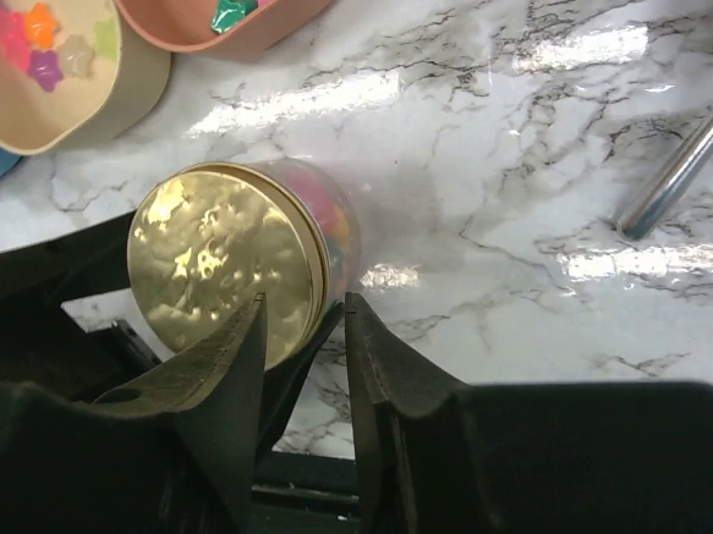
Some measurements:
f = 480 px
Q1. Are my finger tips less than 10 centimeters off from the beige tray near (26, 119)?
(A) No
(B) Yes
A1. (A) No

